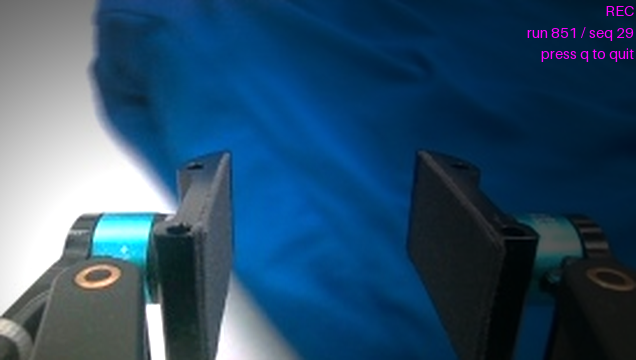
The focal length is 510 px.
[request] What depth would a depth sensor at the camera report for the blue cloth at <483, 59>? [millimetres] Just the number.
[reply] 220
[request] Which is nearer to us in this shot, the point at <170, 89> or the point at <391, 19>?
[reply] point at <170, 89>
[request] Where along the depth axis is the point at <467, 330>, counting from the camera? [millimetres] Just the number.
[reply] 87
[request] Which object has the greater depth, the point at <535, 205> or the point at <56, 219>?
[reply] point at <535, 205>
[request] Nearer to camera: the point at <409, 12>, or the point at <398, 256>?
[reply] point at <398, 256>
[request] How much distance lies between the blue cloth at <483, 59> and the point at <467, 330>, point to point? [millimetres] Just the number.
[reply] 160
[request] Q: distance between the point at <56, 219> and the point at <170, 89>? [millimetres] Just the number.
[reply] 61
